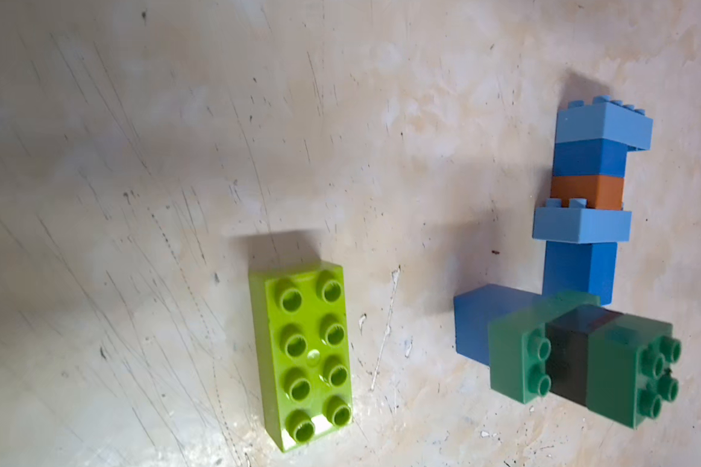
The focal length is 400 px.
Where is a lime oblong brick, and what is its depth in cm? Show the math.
Location: (302, 358)
Edge pixels: (295, 265), (313, 439)
Span in the image = √((313 - 295)² + (439 - 265)²) = 175 px
Real span ≈ 6.2 cm
Distance = focal length · real span / span in the image = 400 · 6.2 / 175 = 14.2 cm
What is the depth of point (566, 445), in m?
0.322
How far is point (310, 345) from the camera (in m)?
0.154
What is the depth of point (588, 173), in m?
0.246
